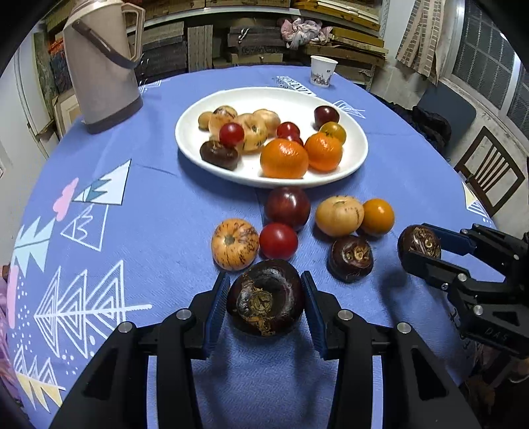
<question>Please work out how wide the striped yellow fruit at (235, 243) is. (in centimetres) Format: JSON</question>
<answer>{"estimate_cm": 3.7}</answer>
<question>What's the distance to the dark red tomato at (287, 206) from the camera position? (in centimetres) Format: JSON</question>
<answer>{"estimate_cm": 16.5}</answer>
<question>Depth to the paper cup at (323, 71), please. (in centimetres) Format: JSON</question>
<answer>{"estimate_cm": 40.1}</answer>
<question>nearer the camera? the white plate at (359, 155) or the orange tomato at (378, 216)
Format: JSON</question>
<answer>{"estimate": "orange tomato"}</answer>
